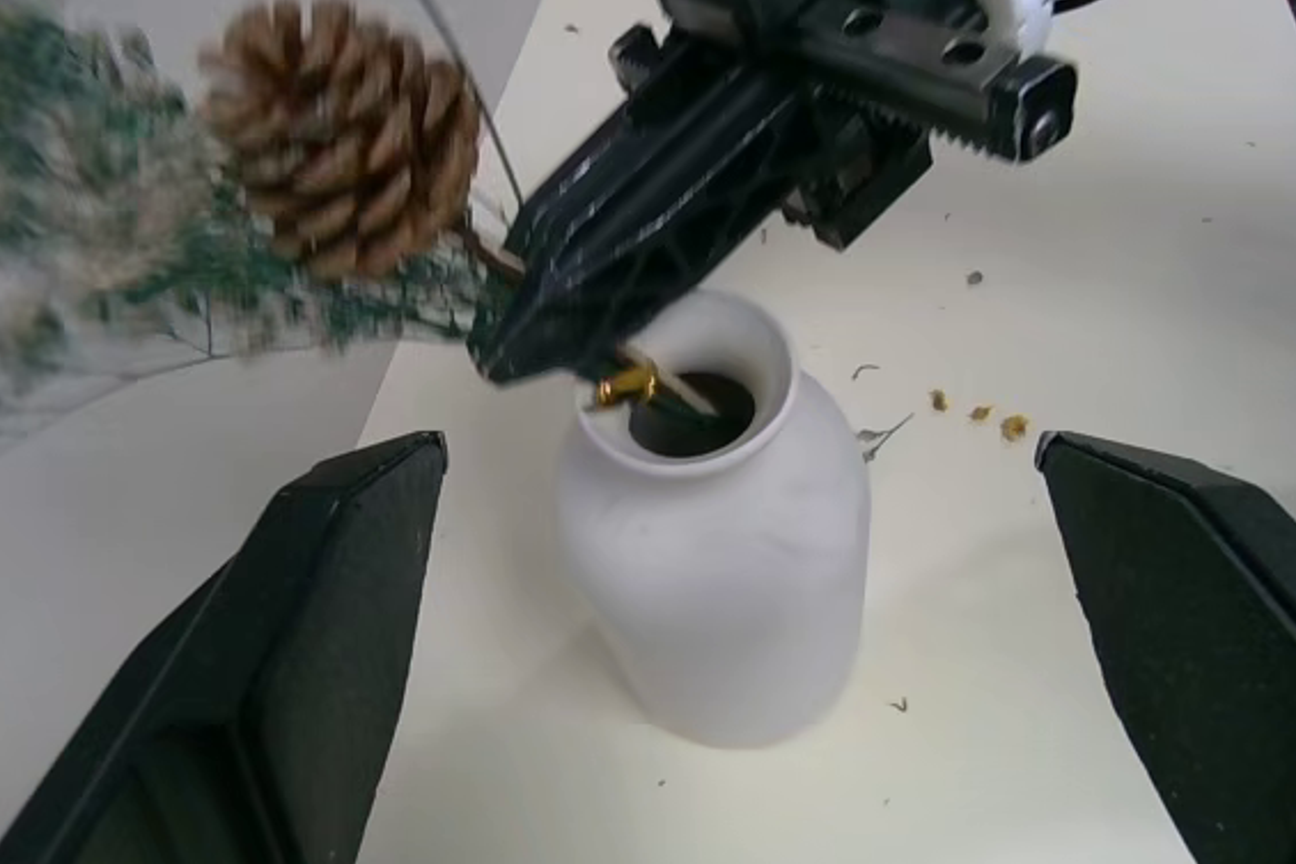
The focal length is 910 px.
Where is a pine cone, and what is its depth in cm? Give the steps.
Pixel: (347, 129)
Opposite edges: (242, 177), (460, 69)
Span in pixels = √((460 - 242)² + (177 - 69)²) = 243 px
Physical span ≈ 3.6 cm
Depth = focal length · physical span / span in pixels = 910 · 3.6 / 243 = 13.5 cm
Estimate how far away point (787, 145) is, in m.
0.152
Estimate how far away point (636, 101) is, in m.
0.154
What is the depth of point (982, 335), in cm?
32.0
